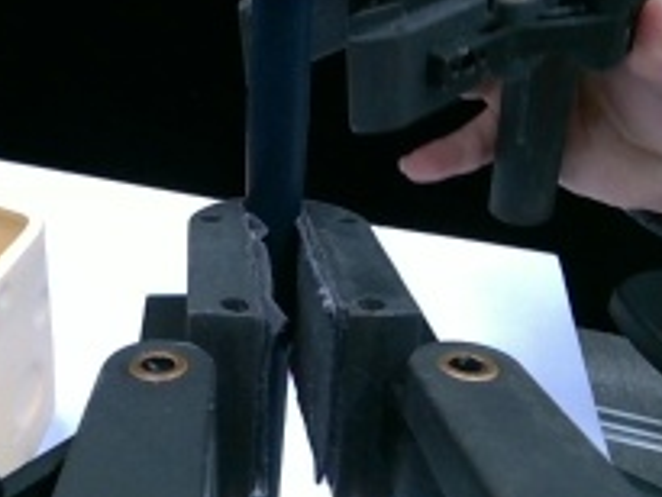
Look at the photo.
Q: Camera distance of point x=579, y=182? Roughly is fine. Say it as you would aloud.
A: thirty centimetres
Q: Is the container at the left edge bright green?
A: No, it's cream
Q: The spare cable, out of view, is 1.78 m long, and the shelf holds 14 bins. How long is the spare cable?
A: 1.78 m
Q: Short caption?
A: Black gripper around a dark blue rod
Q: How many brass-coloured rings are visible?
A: Two
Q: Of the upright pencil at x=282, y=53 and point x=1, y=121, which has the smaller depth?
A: the upright pencil at x=282, y=53
